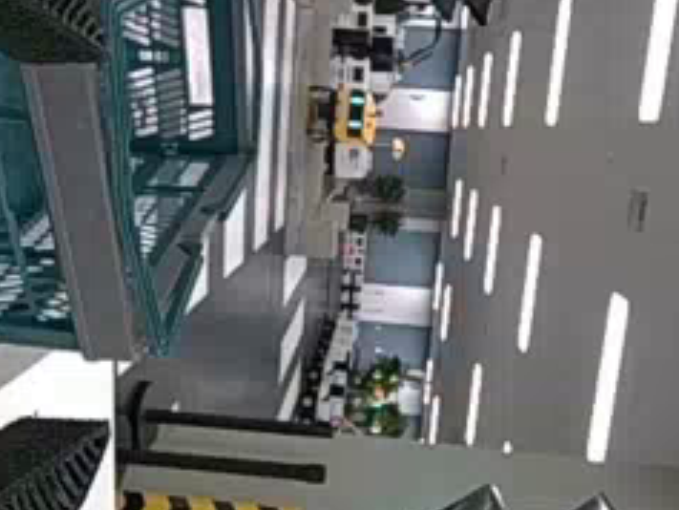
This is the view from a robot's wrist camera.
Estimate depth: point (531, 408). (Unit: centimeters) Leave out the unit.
612
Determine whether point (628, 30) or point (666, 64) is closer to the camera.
point (666, 64)
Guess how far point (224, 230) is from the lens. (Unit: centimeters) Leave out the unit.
406
